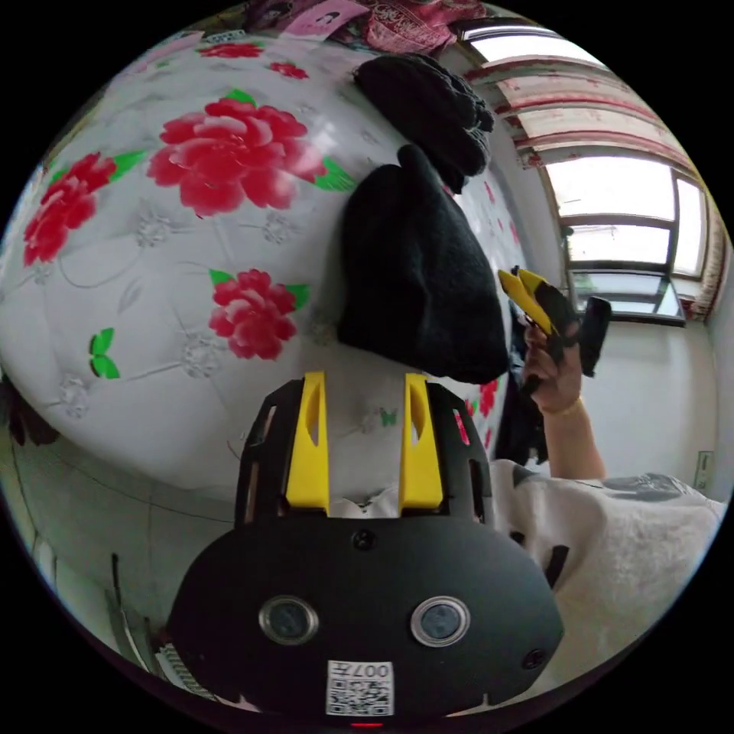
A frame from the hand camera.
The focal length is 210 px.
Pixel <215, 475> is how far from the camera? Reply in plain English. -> The camera sees pixel <215, 475> at a depth of 6.1 inches.
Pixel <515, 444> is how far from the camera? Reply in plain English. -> The camera sees pixel <515, 444> at a depth of 29.6 inches.
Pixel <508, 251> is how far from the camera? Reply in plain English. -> The camera sees pixel <508, 251> at a depth of 38.3 inches.
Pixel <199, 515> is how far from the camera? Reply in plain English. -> The camera sees pixel <199, 515> at a depth of 5.6 inches.
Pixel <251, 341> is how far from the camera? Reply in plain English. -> The camera sees pixel <251, 341> at a depth of 7.1 inches.
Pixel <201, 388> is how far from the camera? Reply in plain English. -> The camera sees pixel <201, 388> at a depth of 5.8 inches.
